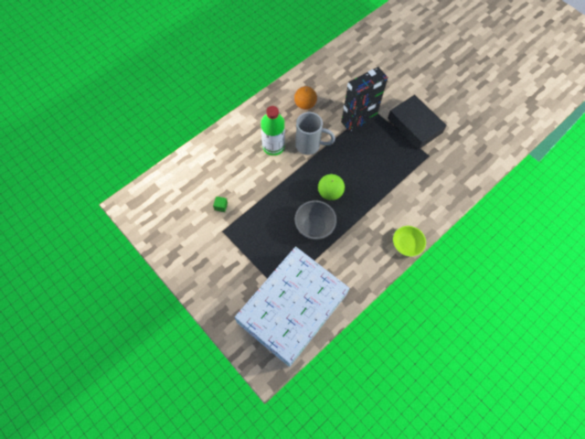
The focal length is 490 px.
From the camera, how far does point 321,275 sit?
1111mm

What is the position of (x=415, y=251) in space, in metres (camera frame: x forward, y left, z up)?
(1.195, -0.299, -0.077)

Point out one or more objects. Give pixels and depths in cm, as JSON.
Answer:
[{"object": "box", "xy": [363, 99], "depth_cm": 122.4}, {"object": "mug", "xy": [311, 140], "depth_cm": 124.3}, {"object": "bottle", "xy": [272, 132], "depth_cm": 120.4}, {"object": "bowl", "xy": [409, 240], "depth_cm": 120.8}]

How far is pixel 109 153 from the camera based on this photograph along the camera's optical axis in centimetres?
204.2

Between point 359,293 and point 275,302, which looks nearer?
point 275,302

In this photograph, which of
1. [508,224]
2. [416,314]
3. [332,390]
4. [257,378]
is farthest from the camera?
[508,224]

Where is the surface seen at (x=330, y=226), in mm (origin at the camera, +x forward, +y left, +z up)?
(1205, -93, -17)

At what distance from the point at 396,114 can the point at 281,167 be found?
13.37 inches

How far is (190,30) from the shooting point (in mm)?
2324

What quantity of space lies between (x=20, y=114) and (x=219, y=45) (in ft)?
3.03

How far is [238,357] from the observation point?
109.1cm

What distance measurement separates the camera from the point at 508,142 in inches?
52.60

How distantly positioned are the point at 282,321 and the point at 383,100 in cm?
70.0

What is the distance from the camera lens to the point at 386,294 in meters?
1.82

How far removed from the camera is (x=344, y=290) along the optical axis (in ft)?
3.60

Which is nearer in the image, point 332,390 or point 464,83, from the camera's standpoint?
point 464,83

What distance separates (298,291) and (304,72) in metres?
0.67

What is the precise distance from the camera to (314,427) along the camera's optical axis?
1.63 metres
